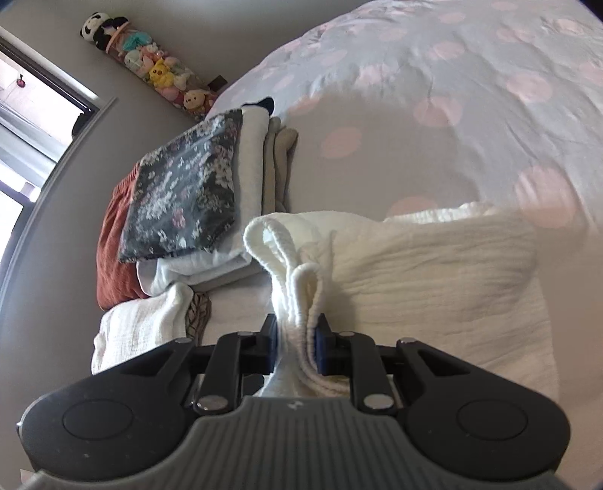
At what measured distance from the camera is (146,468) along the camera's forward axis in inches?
1.35

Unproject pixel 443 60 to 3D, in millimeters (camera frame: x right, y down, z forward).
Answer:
(238, -317, 337)

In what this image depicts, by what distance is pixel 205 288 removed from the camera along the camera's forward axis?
39.7 cm

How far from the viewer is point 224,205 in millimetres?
302

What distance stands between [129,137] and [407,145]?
1688 mm

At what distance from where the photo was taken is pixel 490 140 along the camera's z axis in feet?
0.805

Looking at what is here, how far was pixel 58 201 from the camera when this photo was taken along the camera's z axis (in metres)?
1.013

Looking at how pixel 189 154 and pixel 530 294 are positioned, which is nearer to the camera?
pixel 530 294

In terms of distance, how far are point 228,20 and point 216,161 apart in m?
1.614

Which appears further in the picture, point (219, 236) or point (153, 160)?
point (153, 160)

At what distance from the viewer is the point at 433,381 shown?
0.061 metres

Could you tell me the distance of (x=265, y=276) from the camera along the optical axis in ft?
1.172

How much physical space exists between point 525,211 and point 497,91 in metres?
0.193

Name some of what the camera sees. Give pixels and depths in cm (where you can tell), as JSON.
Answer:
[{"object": "white crinkled garment", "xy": [433, 264]}, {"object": "polka-dot bedspread", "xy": [471, 94], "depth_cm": 28.1}]

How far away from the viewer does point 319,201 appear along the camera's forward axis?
36.1 centimetres

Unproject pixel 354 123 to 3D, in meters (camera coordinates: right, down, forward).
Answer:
(0.084, -0.197, 0.389)

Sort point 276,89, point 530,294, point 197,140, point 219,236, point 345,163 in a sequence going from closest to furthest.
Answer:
point 530,294, point 219,236, point 345,163, point 197,140, point 276,89

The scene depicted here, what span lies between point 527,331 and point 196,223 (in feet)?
1.058
